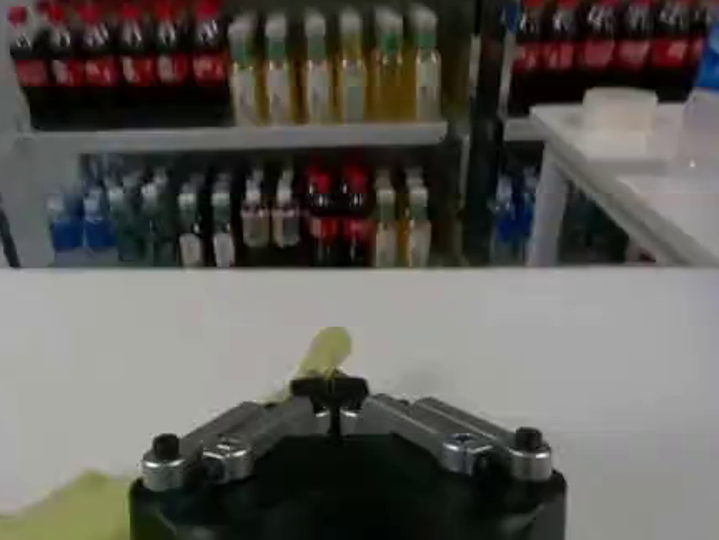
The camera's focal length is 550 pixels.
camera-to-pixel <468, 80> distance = 39.2 inches.
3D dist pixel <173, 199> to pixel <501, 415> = 41.8 inches.
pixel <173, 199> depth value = 47.8 inches.
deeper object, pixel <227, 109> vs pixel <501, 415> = Pixel <227, 109>.
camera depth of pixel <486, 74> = 38.8 inches.
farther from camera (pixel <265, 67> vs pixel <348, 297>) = Pixel <265, 67>.
